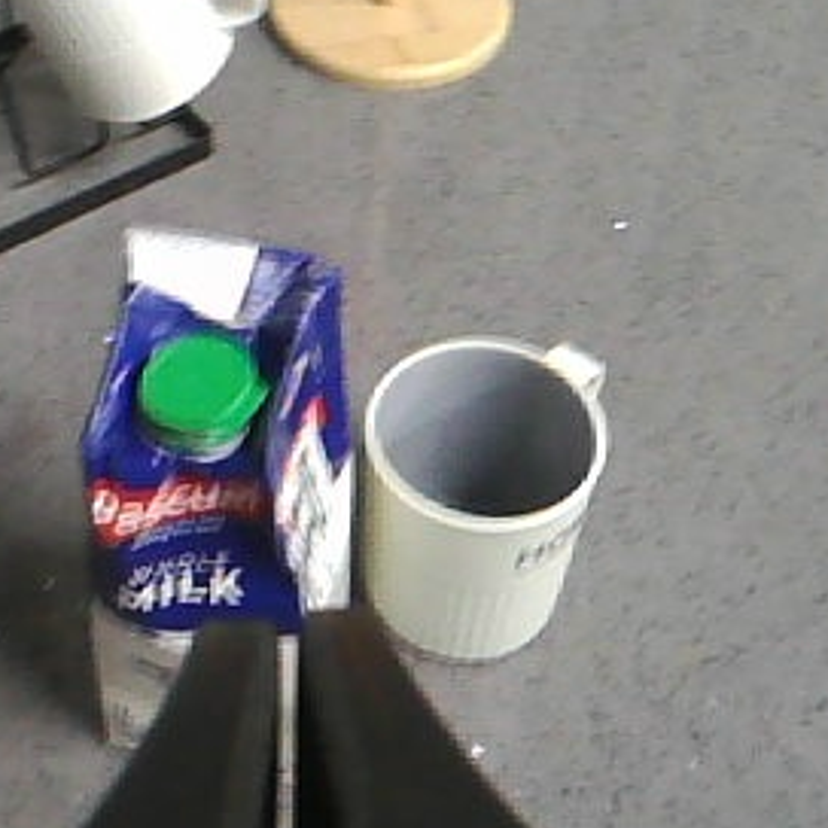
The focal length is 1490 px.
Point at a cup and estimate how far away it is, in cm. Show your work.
Pixel: (485, 452)
Endpoints: (479, 659), (488, 340)
Span in pixels = sqrt((488 - 479)^2 + (659 - 340)^2) = 319 px
True span ≈ 11.9 cm
Depth = focal length * true span / span in pixels = 1490 * 11.9 / 319 = 55.6 cm
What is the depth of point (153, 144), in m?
0.759
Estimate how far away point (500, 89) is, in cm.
77.5
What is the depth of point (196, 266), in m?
0.429
